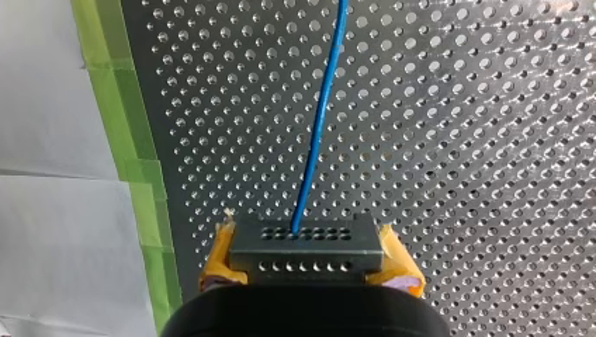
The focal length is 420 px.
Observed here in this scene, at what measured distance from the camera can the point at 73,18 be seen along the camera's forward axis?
1.296 ft

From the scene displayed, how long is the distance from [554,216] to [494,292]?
10.0 centimetres

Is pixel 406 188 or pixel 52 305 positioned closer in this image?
pixel 406 188

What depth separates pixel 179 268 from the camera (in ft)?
1.632

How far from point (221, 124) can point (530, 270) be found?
0.340 metres

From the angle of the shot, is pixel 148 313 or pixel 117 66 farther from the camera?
pixel 148 313

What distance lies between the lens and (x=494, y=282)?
1.431ft

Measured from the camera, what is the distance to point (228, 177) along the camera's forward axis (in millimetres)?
440

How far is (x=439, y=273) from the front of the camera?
0.444 metres

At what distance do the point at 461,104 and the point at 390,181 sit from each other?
0.311 feet

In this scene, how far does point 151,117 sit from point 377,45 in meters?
0.229

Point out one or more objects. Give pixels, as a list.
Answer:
- blue cable (319, 120)
- grey connector (307, 243)

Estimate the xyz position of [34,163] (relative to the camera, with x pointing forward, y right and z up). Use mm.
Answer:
(475, -296, 19)

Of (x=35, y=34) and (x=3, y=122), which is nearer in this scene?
(x=35, y=34)

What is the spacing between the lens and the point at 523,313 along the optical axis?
45.0 cm

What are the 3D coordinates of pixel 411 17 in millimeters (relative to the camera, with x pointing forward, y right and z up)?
(348, 91, 134)

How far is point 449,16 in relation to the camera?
343 mm

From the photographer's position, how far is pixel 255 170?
1.409ft
